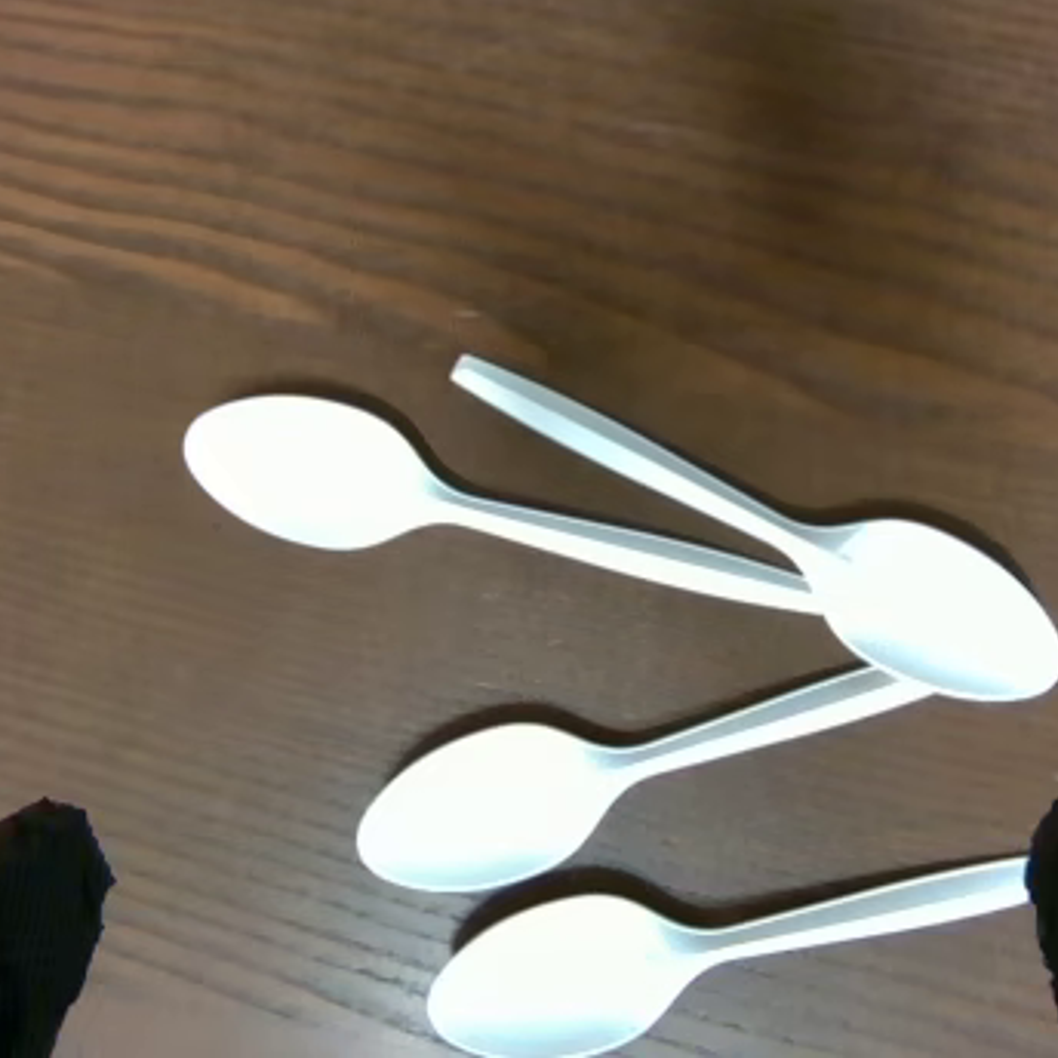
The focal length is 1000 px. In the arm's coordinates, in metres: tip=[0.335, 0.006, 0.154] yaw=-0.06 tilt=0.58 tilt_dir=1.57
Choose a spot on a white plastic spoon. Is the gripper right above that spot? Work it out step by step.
White plastic spoon: at (558, 985)
Spot straight below the gripper: (577, 715)
Error right in the image: about -0.005 m
Error up in the image: about -0.066 m
Image right, in the arm's axes = (cos(yaw), sin(yaw)) = (cos(-0.06), sin(-0.06)) = (0.998, -0.060)
Image up, in the arm's axes = (-sin(yaw), cos(yaw)) = (0.060, 0.998)
Move = error right * image right + error up * image up = -0.005 * (0.998, -0.060) + (-0.066) * (0.060, 0.998) = (-0.009, -0.066) m
New position = tip + move = (0.335, 0.006) + (-0.009, -0.066) = (0.326, -0.060) m
Distance to move = sqrt((-0.009)^2 + (-0.066)^2) = 0.067 m
Lined up (within 0.02 m)? 0.067 >= 0.02, so no
